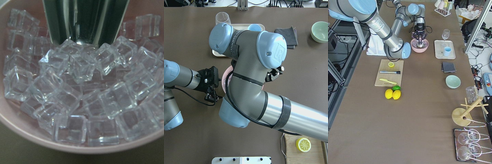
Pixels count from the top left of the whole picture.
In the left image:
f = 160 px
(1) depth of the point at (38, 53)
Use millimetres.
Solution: Looks like 221 millimetres.
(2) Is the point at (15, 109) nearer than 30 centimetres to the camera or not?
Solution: yep
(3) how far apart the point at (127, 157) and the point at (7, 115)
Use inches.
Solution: Roughly 6.2 inches in a straight line.
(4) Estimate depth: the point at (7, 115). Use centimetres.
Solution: It's 14.0 centimetres away.
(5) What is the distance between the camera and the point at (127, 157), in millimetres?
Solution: Somewhere near 207 millimetres.
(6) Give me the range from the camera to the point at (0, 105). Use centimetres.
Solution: Maybe 14.7 centimetres.
